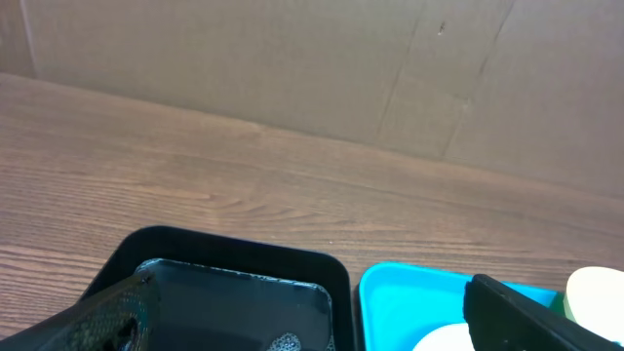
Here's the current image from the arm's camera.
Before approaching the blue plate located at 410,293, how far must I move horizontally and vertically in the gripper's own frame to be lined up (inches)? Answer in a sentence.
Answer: The in-plane displacement from the gripper axis to the blue plate located at 410,293 amounts to 3.9 inches right and 7.0 inches down.
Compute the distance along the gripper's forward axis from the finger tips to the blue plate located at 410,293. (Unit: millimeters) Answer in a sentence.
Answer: The forward offset of the blue plate located at 410,293 from the gripper's fingertips along the gripper's axis is 165 millimeters.
